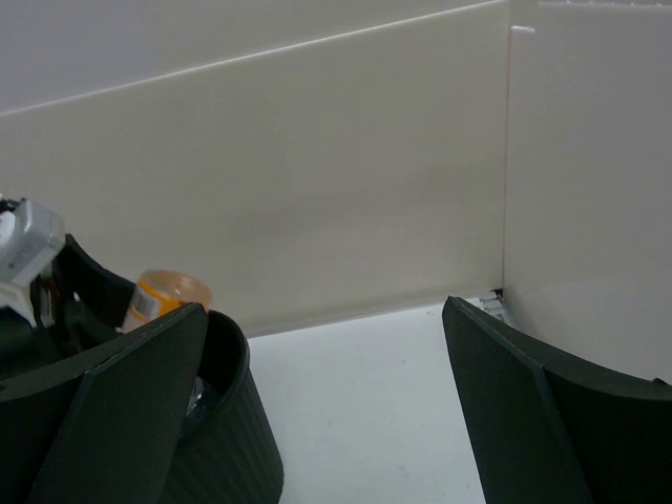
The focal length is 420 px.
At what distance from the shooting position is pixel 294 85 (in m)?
0.660

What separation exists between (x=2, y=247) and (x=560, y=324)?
28.07 inches

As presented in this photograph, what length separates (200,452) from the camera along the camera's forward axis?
430mm

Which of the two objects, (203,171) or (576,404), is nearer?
(576,404)

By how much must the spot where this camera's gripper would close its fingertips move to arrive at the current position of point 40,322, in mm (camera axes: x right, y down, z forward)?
(-200, 28, 134)

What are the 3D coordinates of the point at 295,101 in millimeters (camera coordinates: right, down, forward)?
(-69, -250, 674)

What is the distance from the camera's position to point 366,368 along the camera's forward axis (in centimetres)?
78.3

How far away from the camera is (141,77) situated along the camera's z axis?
653 millimetres

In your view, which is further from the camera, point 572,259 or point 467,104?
point 467,104

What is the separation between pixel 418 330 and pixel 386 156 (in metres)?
0.350

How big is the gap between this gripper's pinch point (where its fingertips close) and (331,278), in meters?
0.724

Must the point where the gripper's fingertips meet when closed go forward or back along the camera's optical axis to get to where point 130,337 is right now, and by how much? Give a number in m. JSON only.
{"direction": "back", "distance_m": 0.043}

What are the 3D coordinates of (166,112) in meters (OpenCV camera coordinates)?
(-0.281, -0.233, 0.674)

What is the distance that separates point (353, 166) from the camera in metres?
0.739

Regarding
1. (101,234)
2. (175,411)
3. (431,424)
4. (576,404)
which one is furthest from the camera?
(101,234)

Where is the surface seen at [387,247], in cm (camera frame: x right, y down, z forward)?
(10.0, -1.6, 83.5)

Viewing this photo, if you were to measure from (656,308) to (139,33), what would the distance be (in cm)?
77.5

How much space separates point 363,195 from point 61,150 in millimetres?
529

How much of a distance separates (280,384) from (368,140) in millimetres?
478

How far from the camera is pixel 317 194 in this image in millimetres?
765

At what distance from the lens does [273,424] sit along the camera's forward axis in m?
0.719

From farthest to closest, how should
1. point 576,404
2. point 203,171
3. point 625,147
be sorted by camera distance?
point 203,171, point 625,147, point 576,404

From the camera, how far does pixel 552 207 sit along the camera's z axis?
619 mm

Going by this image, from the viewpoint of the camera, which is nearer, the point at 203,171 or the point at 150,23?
the point at 150,23

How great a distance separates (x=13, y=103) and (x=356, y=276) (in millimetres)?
668

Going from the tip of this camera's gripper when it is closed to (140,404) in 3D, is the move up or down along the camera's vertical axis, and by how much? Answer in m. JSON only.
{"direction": "down", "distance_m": 0.017}

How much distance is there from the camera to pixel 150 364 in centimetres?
10.6
